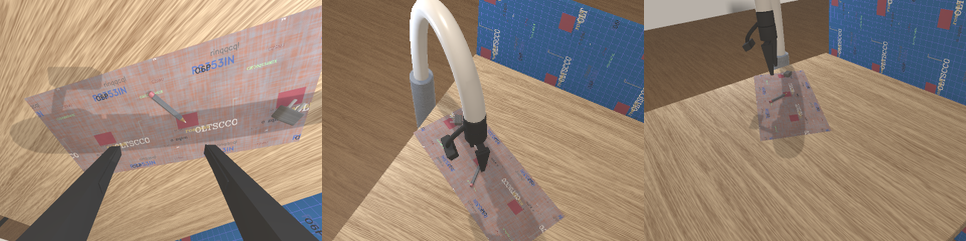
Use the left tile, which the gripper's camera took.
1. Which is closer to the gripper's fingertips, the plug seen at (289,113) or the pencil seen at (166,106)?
the pencil
